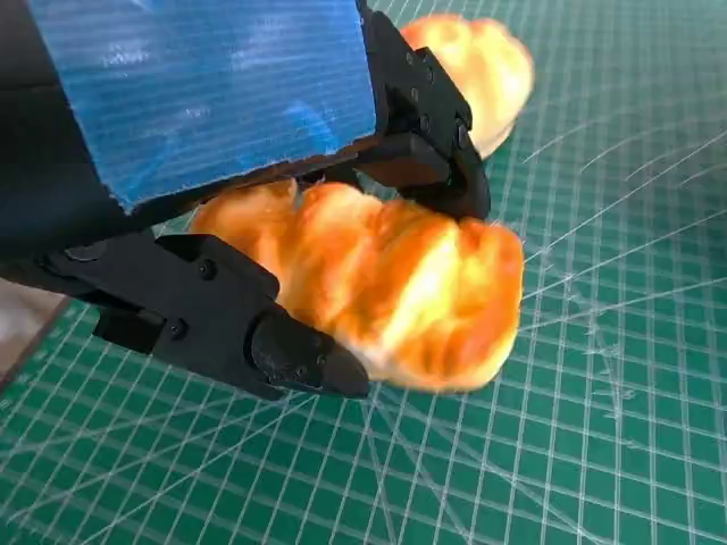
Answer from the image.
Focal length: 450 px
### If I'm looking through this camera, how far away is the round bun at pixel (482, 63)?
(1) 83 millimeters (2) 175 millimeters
(2) 175 millimeters

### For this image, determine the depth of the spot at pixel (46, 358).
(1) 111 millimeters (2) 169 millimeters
(2) 169 millimeters

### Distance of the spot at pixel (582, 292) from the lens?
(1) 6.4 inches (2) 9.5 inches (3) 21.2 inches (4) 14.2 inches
(1) 6.4 inches

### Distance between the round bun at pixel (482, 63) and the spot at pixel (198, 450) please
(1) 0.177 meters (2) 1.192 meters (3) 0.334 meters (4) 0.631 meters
(1) 0.177 meters

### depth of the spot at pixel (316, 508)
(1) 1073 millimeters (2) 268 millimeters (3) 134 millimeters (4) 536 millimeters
(3) 134 millimeters

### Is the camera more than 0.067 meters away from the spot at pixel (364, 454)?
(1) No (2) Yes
(2) Yes

